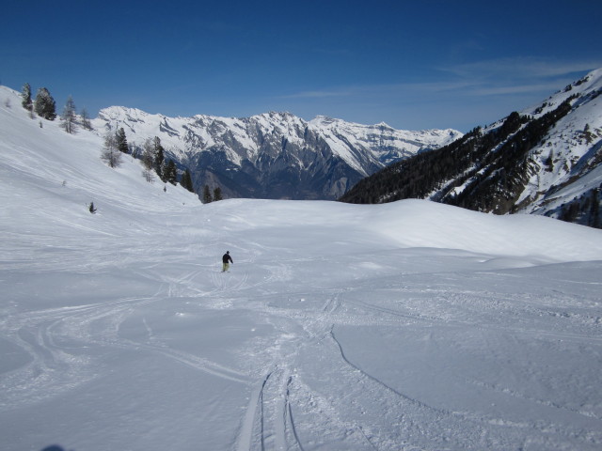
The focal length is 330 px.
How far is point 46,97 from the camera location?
73.8 m

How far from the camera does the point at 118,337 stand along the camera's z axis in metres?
10.2

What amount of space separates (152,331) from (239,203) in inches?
1408

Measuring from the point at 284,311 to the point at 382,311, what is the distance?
3806 mm

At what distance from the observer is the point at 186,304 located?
1398 centimetres

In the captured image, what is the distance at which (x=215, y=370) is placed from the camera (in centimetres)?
805

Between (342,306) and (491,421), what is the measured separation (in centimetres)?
774

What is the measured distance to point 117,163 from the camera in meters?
63.7

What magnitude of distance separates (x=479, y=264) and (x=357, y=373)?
19.3 metres

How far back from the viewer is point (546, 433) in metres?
5.45

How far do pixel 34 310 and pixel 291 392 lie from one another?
10.7m

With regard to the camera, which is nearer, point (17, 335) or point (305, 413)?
point (305, 413)

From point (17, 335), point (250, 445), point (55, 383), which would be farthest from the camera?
point (17, 335)

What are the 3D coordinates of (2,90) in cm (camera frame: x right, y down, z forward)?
(-6596, -2981, 7194)

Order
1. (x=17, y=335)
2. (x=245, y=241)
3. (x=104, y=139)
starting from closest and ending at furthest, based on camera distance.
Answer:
(x=17, y=335) → (x=245, y=241) → (x=104, y=139)

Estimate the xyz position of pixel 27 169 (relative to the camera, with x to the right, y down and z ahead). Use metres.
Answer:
(-31.33, -6.42, 37.34)

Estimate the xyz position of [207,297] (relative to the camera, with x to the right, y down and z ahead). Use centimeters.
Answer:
(-444, 341, 1545)

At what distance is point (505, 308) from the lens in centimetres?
1232

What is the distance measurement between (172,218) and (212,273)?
21.0 meters

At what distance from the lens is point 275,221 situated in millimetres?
38875

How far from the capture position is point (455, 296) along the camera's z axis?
14273 mm

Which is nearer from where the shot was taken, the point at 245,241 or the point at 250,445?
the point at 250,445

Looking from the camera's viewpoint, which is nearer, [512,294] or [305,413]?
[305,413]
